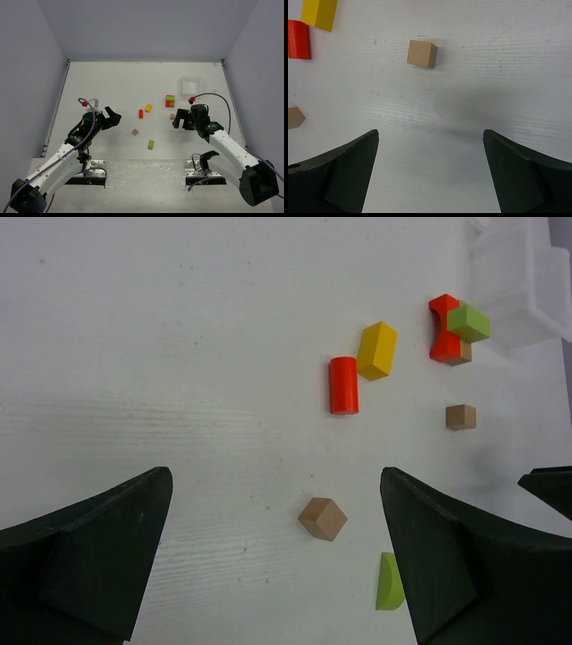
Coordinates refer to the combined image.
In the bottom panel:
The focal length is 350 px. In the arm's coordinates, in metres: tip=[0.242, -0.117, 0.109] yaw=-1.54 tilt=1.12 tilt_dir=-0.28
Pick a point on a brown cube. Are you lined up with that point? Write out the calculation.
Brown cube: pixel (322, 519)
Where the gripper would land, going straight down: (189, 495)
Error right in the picture ≈ 0.100 m
Error up in the picture ≈ -0.019 m
Picture right, in the arm's axes = (cos(yaw), sin(yaw)) = (cos(-1.54), sin(-1.54)) = (0.031, -1.000)
Picture up, in the arm's axes = (-sin(yaw), cos(yaw)) = (1.000, 0.031)
Move = error right * picture right + error up * picture up = 0.100 * (0.031, -1.000) + (-0.019) * (1.000, 0.031) = (-0.016, -0.101) m
Target = tip + move = (0.242, -0.117) + (-0.016, -0.101) = (0.226, -0.218) m
Distance to move = sqrt((-0.016)^2 + (-0.101)^2) = 0.102 m
Lined up (within 0.02 m)? 0.102 >= 0.02, so no
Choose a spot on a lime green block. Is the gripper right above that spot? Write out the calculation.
Lime green block: pixel (467, 321)
Where the gripper would land, going straight down: (189, 495)
Error right in the picture ≈ 0.293 m
Error up in the picture ≈ 0.198 m
Picture right, in the arm's axes = (cos(yaw), sin(yaw)) = (cos(-1.54), sin(-1.54)) = (0.031, -1.000)
Picture up, in the arm's axes = (-sin(yaw), cos(yaw)) = (1.000, 0.031)
Move = error right * picture right + error up * picture up = 0.293 * (0.031, -1.000) + 0.198 * (1.000, 0.031) = (0.207, -0.287) m
Target = tip + move = (0.242, -0.117) + (0.207, -0.287) = (0.449, -0.404) m
Distance to move = sqrt(0.207^2 + (-0.287)^2) = 0.354 m
Lined up (within 0.02 m)? 0.354 >= 0.02, so no
